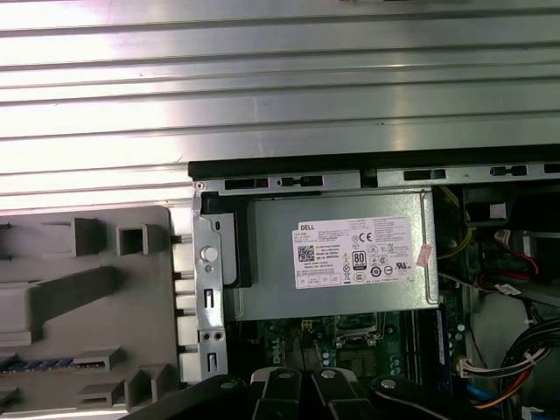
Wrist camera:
How long is the power supply box, measured along its longest visible side? Reply in plain English.
=> About 115 millimeters, I think.
the power supply box, width
Reply in plain English.
=> Around 78 millimeters across.
